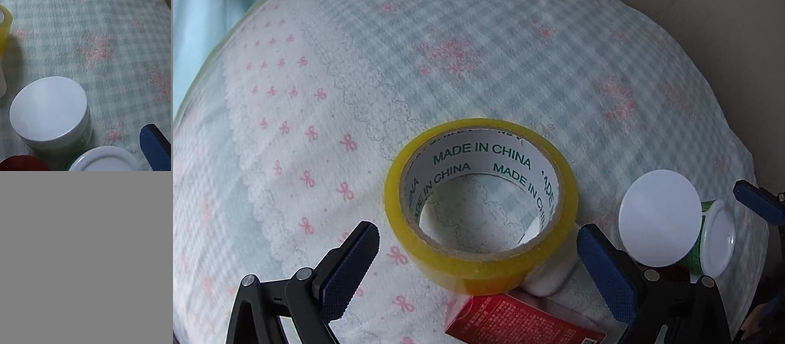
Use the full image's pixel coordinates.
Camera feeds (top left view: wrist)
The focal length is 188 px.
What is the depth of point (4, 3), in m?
0.252
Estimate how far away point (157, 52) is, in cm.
24.8
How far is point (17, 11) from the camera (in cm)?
24.8
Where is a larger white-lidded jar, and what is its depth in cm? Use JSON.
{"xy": [50, 108], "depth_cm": 14.7}
